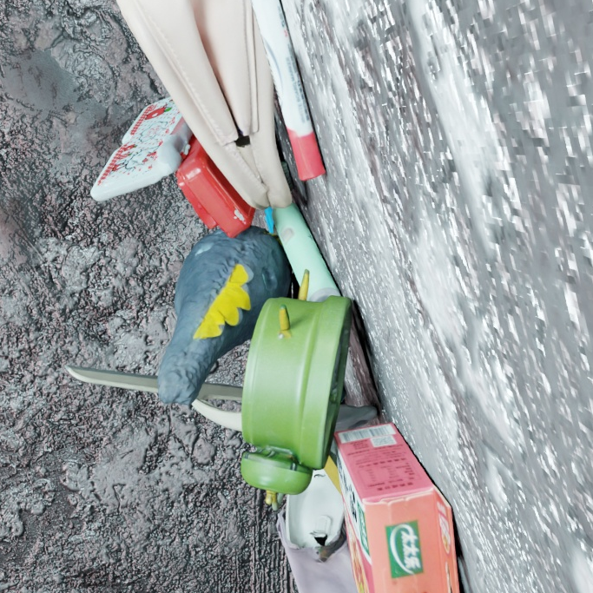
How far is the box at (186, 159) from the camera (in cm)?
70.6
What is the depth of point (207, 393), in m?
0.67
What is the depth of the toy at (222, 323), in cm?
71.0
